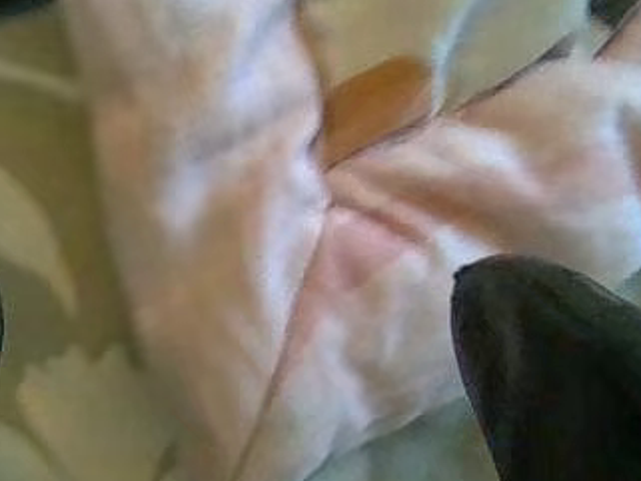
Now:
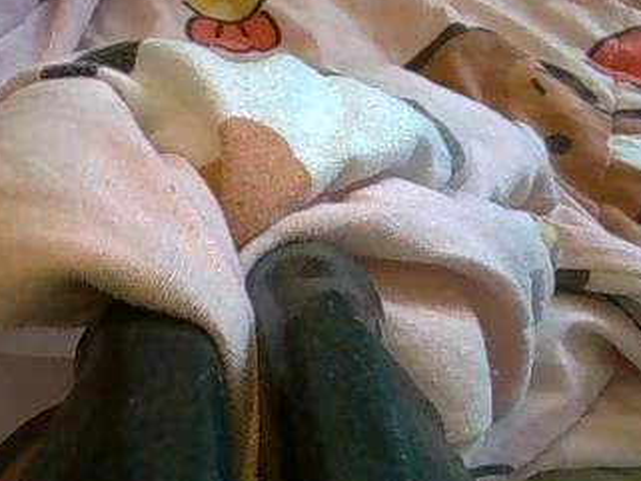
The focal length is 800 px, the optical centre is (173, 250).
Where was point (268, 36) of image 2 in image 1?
out of view
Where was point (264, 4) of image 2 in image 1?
out of view
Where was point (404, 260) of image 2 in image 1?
moved
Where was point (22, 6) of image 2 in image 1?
out of view
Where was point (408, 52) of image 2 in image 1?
out of view
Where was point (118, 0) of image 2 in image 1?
out of view
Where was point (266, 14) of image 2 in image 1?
out of view
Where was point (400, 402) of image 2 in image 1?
on the gripper
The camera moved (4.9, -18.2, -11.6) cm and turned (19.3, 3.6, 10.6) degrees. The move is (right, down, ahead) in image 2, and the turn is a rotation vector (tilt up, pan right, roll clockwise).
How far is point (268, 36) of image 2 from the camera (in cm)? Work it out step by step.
In image 1: out of view, so can't triangulate
Depth ~ 48.1 cm
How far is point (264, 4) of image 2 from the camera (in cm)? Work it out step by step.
In image 1: out of view, so can't triangulate
Depth ~ 49.4 cm
